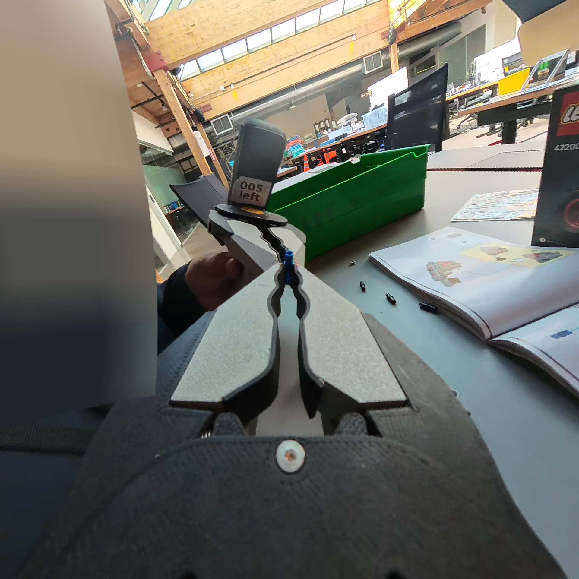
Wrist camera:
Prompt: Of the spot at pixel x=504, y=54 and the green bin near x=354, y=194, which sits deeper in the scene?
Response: the spot at pixel x=504, y=54

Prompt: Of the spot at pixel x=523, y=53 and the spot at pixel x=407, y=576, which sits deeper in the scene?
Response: the spot at pixel x=523, y=53

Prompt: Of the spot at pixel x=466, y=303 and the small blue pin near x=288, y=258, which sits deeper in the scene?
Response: the spot at pixel x=466, y=303

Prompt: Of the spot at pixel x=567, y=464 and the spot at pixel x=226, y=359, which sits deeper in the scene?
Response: the spot at pixel x=567, y=464

